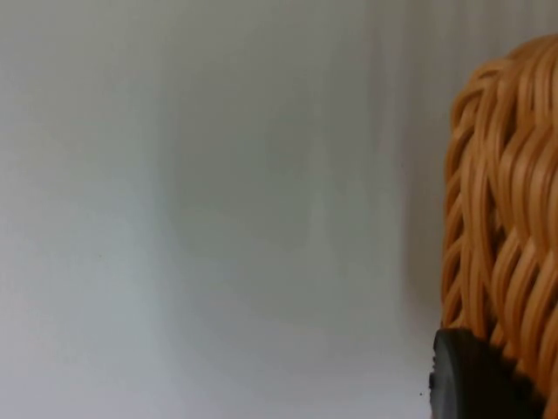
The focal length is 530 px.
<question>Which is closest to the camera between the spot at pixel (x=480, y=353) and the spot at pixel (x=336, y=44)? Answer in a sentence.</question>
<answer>Of the two, the spot at pixel (x=480, y=353) and the spot at pixel (x=336, y=44), the one nearest the camera is the spot at pixel (x=480, y=353).</answer>
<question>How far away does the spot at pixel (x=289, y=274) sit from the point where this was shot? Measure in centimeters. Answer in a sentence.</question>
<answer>The distance from the camera to the spot at pixel (x=289, y=274) is 19.0 cm.</answer>
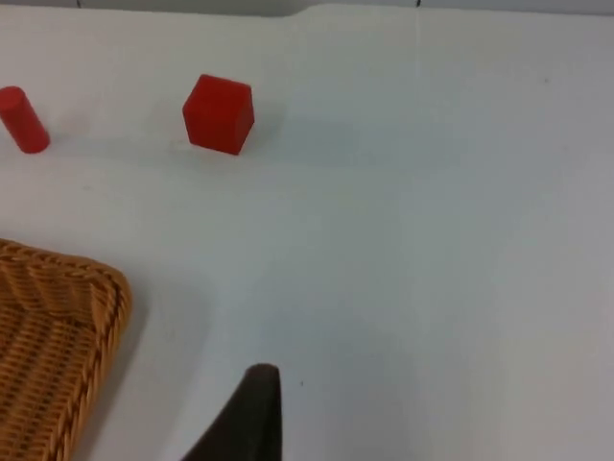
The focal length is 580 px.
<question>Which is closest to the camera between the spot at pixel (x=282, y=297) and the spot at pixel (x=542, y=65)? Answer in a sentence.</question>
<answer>Of the two, the spot at pixel (x=282, y=297) and the spot at pixel (x=542, y=65), the one nearest the camera is the spot at pixel (x=282, y=297).</answer>
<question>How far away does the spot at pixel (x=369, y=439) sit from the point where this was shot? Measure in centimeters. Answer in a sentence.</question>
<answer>The distance from the camera to the spot at pixel (x=369, y=439) is 42.3 cm.</answer>
